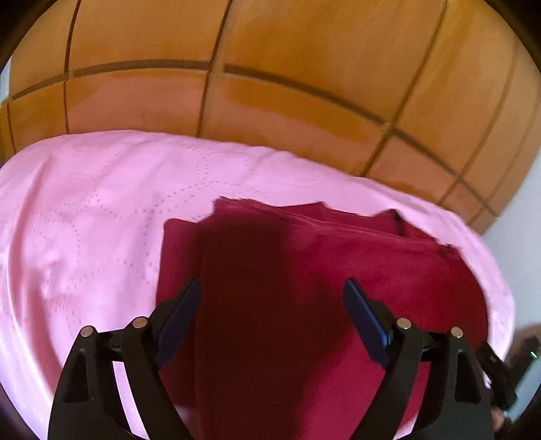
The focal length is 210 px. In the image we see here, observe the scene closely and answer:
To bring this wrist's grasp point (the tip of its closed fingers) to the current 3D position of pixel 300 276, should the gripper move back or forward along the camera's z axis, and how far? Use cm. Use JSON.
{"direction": "forward", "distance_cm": 6.4}

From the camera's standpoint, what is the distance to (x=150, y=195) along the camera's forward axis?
0.754ft

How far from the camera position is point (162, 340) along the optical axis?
66 millimetres

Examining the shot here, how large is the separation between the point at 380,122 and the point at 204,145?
357 mm

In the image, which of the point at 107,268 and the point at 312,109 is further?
the point at 312,109

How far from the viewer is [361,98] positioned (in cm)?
32.2

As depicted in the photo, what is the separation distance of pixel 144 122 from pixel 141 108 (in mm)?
32

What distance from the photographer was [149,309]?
149 mm

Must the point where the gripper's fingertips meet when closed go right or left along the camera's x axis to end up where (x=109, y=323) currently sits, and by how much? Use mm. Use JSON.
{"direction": "left", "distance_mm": 139}

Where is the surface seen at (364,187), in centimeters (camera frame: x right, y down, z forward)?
(19.8, -8.9, 41.4)

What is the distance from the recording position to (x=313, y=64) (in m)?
0.276

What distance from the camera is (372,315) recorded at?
81 mm

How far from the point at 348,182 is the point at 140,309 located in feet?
1.322

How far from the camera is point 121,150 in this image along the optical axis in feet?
0.867

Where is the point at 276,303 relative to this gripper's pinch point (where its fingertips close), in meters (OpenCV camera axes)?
(0.004, 0.030, 0.043)

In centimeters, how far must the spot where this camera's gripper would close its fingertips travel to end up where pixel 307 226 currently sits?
10.3

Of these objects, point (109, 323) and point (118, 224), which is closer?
point (109, 323)

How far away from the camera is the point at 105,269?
154 mm

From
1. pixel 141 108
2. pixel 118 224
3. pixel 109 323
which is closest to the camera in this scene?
pixel 109 323

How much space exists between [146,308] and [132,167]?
212 millimetres

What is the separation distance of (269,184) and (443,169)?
0.536 metres

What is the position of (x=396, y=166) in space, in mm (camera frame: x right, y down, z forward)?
(311, -158, 443)

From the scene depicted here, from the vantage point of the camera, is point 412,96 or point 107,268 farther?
point 412,96

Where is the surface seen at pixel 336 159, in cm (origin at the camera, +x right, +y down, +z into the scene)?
(14.2, -15.3, 43.2)

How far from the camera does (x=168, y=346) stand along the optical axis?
0.069 metres

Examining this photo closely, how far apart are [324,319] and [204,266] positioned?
11.7 centimetres

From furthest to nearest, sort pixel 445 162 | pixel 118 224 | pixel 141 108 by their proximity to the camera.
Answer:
1. pixel 445 162
2. pixel 141 108
3. pixel 118 224
